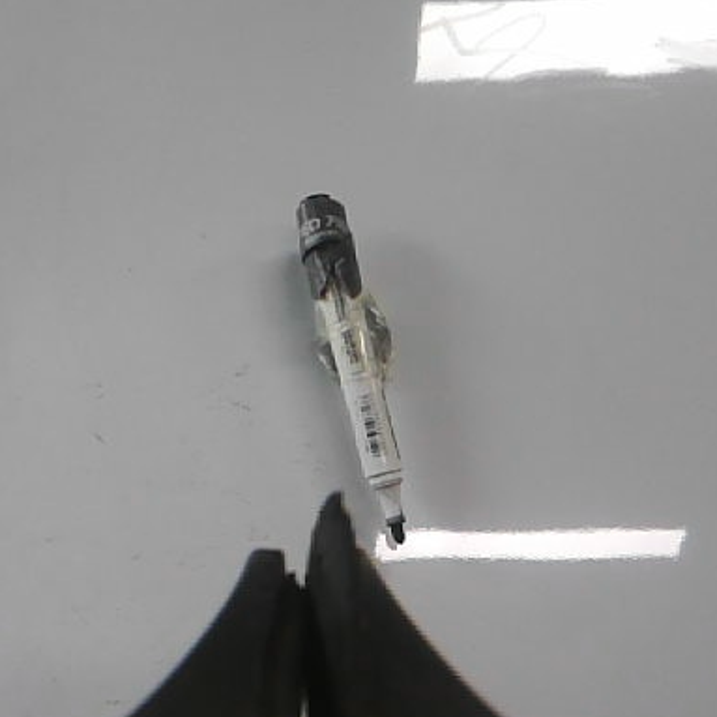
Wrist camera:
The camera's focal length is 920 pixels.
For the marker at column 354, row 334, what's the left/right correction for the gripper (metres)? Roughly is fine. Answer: Should be 0.02 metres to the right.
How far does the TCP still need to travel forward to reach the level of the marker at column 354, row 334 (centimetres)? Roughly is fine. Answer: Looks like 23 centimetres.
